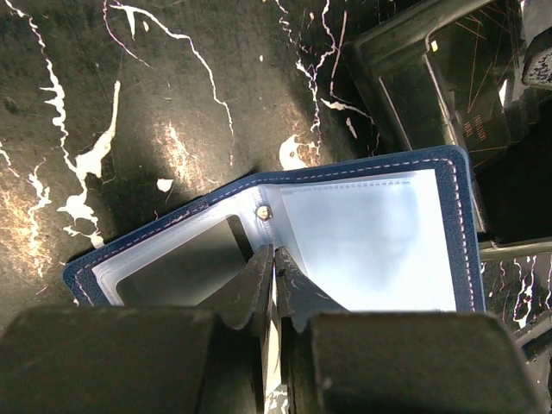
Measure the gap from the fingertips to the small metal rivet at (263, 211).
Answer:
20 millimetres.
